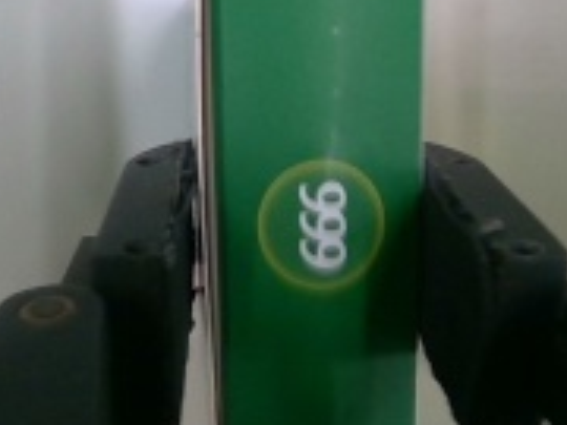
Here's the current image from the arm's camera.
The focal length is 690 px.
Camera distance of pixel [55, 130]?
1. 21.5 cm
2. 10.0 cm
1
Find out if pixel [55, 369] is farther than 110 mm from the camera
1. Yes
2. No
2
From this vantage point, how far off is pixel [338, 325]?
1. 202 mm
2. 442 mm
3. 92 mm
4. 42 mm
3
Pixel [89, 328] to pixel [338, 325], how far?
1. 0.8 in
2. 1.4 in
2
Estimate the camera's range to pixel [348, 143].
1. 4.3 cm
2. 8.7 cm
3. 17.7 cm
2
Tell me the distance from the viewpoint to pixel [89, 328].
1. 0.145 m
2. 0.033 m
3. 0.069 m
3
